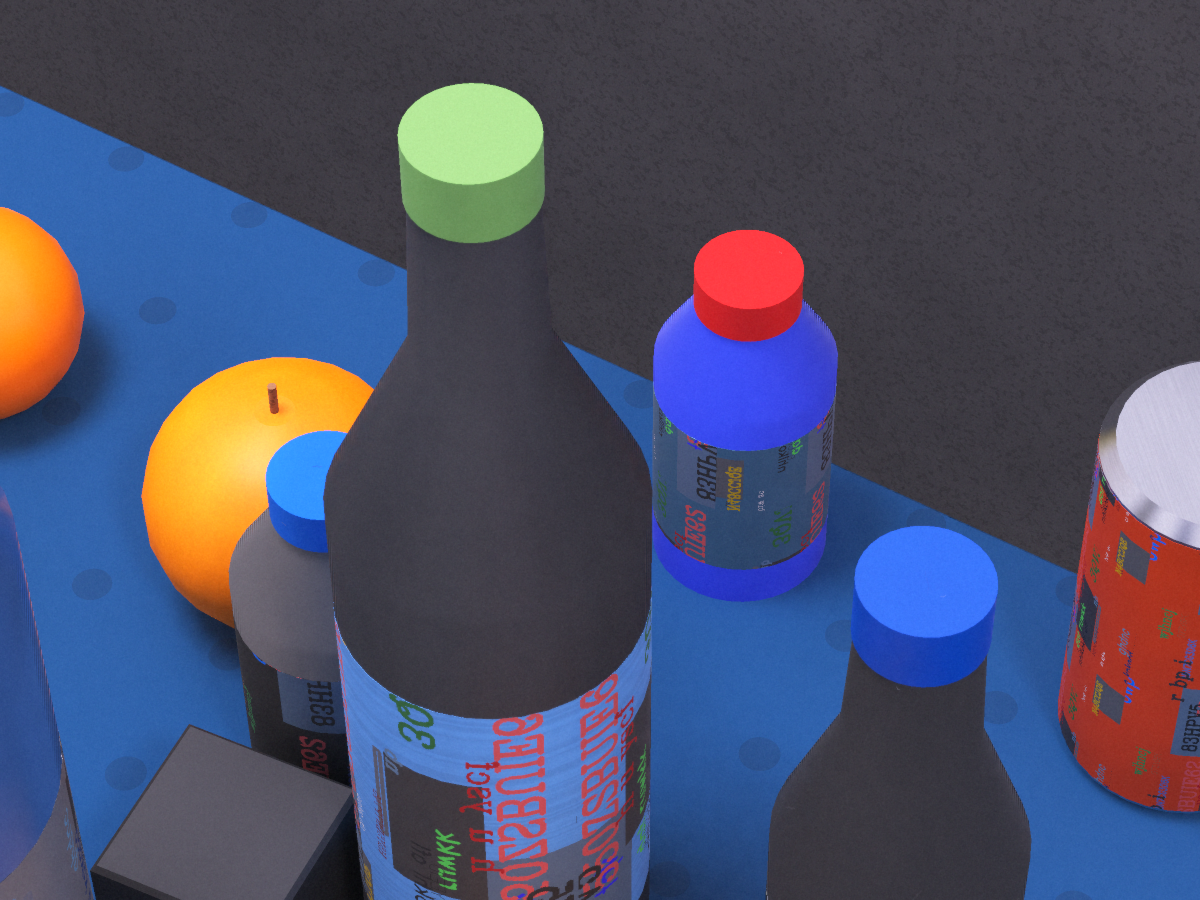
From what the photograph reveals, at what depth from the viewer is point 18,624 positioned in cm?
73.9

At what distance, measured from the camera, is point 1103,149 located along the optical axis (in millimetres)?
1281

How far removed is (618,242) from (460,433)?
72.2cm

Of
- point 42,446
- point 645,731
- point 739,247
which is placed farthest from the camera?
point 42,446

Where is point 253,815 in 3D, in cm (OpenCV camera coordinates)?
(-9.0, 9.5, 90.9)

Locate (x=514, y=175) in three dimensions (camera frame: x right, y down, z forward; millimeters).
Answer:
(-17, -56, 711)

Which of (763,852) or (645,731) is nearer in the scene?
(645,731)

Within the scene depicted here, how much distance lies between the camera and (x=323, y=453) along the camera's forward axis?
89.4cm

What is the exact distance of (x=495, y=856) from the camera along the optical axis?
0.850 meters

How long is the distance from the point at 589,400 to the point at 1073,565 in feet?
2.315

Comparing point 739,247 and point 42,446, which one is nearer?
point 739,247

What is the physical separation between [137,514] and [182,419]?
7.3 cm

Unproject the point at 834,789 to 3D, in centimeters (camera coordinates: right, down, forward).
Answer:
(5.2, 7.5, 77.1)

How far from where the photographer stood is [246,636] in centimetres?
91.4

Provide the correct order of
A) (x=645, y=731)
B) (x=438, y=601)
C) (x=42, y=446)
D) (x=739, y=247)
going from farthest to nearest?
(x=42, y=446) → (x=739, y=247) → (x=645, y=731) → (x=438, y=601)

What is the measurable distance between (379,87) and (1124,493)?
0.667 meters

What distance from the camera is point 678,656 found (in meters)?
1.008

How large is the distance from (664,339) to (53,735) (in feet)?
0.844

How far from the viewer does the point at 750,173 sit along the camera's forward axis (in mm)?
1399

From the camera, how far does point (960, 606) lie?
72.5 centimetres

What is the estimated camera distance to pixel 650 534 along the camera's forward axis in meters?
0.807

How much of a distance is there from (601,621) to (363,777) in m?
0.093
